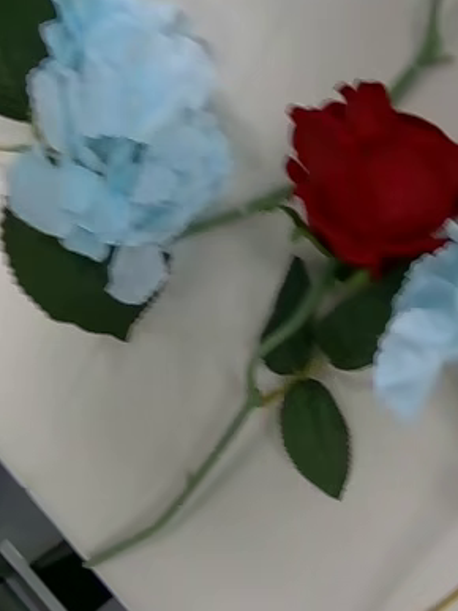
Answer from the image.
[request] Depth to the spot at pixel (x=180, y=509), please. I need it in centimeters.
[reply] 33.7 cm.
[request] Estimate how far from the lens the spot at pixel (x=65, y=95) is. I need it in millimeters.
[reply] It's about 279 mm away.
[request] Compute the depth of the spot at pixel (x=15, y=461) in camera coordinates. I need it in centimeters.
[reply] 40.3 cm from the camera.
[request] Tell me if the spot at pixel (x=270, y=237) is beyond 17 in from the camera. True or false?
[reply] False.
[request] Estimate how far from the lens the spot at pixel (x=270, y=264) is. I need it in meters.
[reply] Estimated at 0.313 m.
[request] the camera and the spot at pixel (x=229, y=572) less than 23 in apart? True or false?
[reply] True.
